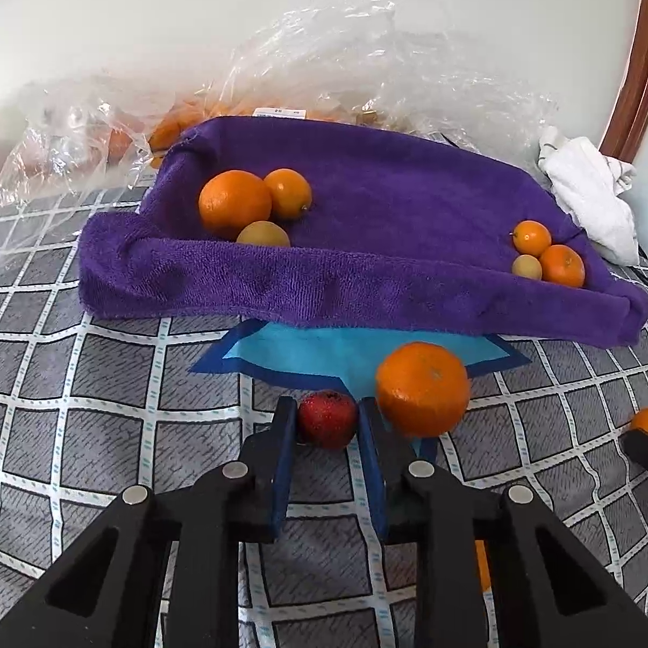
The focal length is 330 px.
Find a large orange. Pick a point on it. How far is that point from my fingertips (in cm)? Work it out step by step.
Where the fingertips would meet: at (325, 408), depth ~ 13.1 cm
Large orange: at (423, 388), depth ~ 11.9 cm
Forward = object depth - fingertip depth = 11.9 - 13.1 = -1.2 cm
Right of the fingertips ~ 3.7 cm
Down from the fingertips ~ -1.0 cm
Distance = sqrt(forward**2 + right**2 + down**2) = sqrt((-1.2)**2 + 3.7**2 + (-1.0)**2) = 4.0 cm
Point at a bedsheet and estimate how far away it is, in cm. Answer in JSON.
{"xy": [63, 380], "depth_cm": 11.5}
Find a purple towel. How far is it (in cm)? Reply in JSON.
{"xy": [385, 283], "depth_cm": 14.8}
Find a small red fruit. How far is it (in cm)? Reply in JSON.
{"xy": [327, 419], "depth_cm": 10.9}
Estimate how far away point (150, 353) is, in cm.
13.8
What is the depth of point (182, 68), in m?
0.294
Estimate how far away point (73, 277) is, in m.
0.158
